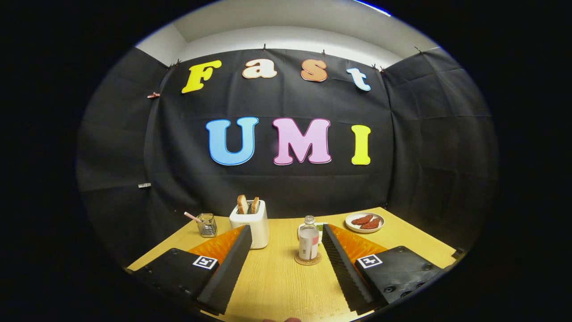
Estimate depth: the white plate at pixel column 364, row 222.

about 592 millimetres

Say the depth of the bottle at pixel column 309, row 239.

about 362 millimetres

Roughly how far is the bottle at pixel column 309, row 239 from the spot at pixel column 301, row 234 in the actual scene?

about 27 millimetres

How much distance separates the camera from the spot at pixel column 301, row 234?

about 374 millimetres

